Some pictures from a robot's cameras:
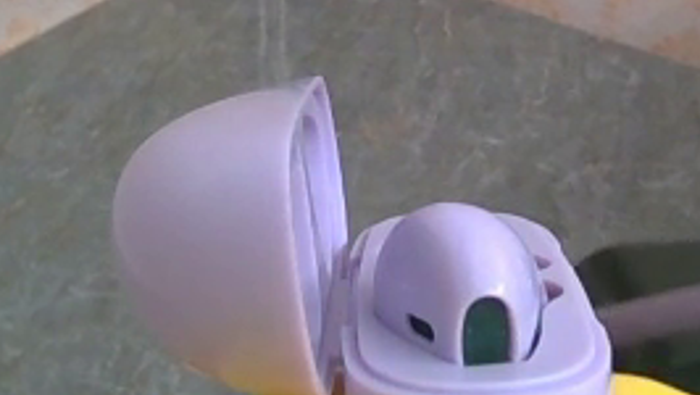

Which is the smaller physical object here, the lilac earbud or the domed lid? lilac earbud
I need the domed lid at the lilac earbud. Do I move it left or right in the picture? right
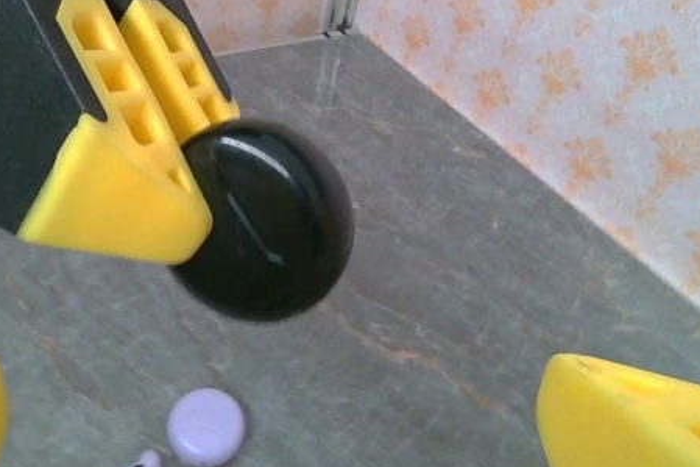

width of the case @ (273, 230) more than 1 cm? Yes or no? Yes
